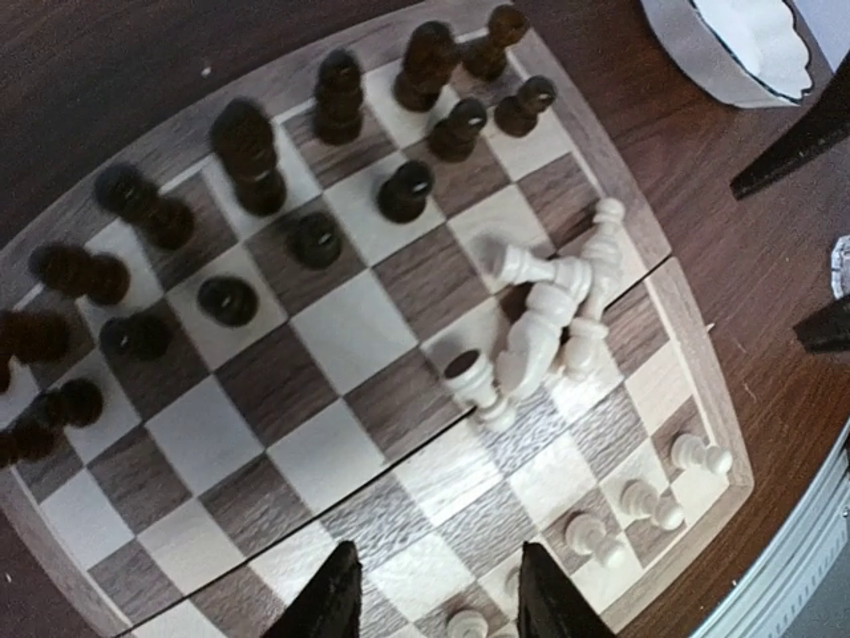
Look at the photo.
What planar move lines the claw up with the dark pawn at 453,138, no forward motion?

The offset is 3 millimetres right and 87 millimetres up.

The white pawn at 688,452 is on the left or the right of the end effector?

Should be right.

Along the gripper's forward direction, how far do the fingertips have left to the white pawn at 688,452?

68 millimetres or so.

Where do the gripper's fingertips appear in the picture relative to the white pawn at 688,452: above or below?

In the picture, the gripper's fingertips are below the white pawn at 688,452.

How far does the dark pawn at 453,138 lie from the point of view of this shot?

Its depth is about 136 millimetres.

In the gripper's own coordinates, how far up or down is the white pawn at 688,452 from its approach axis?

For the arm to point straight at the white pawn at 688,452, its up/down shift in the gripper's own frame is 29 millimetres down.

